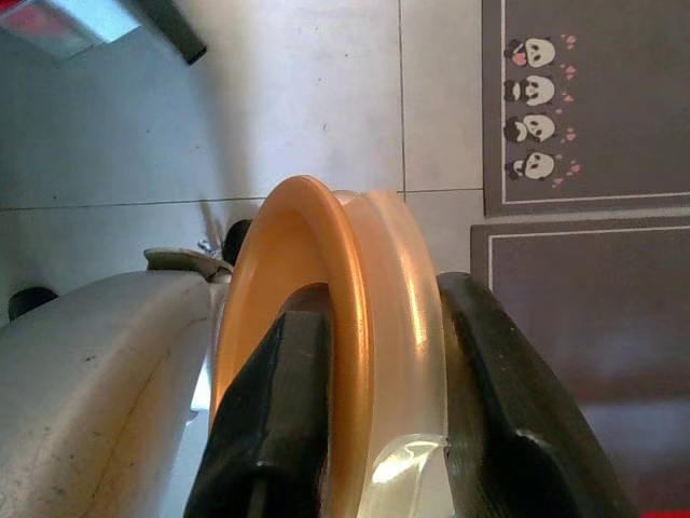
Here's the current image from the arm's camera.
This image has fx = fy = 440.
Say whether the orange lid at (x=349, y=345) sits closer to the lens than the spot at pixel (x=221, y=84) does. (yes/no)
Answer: yes
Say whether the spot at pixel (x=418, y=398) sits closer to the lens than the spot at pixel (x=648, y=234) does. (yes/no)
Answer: yes
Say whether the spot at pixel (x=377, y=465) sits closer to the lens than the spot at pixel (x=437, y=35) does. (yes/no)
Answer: yes
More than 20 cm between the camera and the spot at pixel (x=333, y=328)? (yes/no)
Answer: no
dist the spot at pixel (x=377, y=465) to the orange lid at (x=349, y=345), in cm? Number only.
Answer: 2.3
